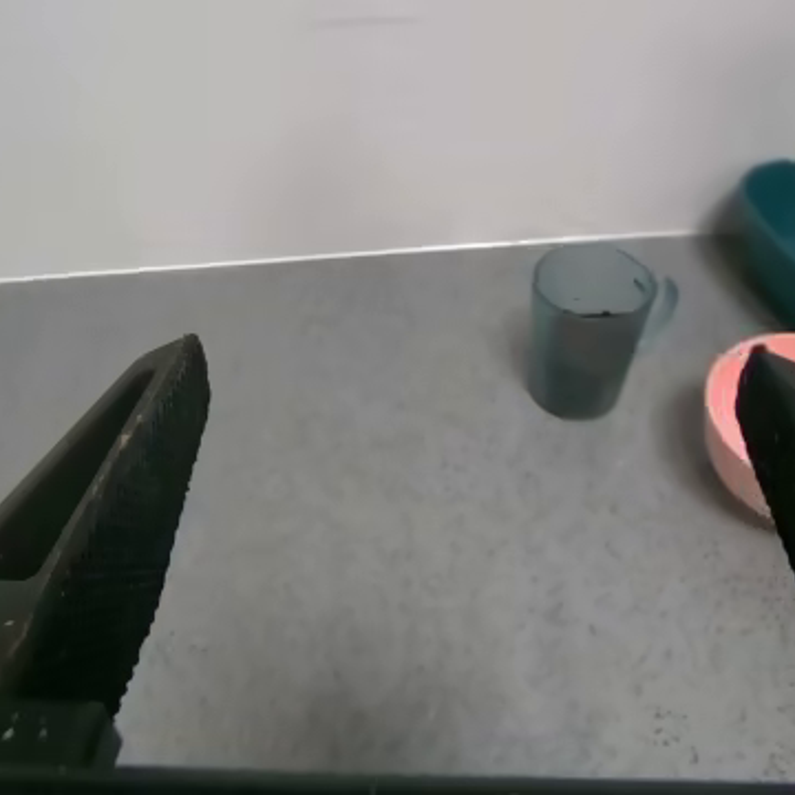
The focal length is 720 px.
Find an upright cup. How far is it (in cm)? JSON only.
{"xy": [588, 332], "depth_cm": 47.7}
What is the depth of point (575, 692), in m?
0.406
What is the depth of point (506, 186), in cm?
66.2
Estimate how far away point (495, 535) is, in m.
0.479
